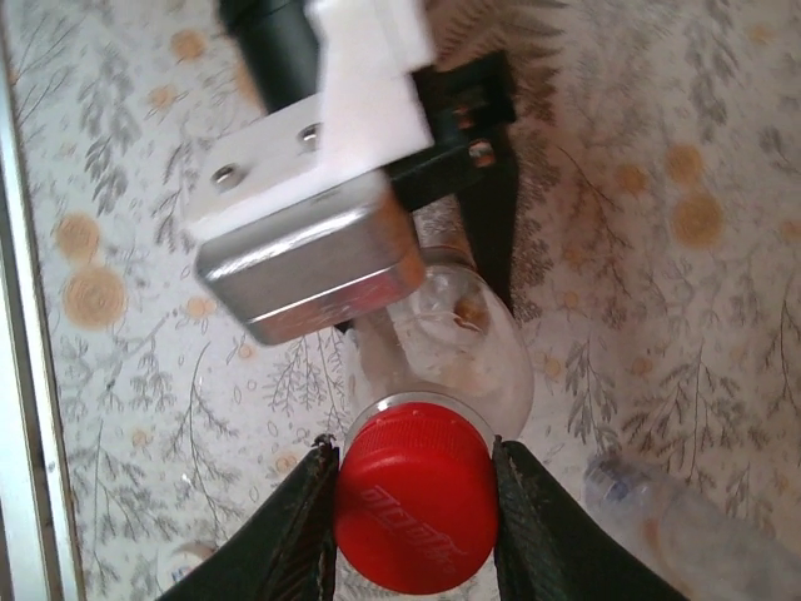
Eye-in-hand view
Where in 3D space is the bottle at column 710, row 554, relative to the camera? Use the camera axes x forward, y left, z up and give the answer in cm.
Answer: [21.1, -13.5, -10.9]
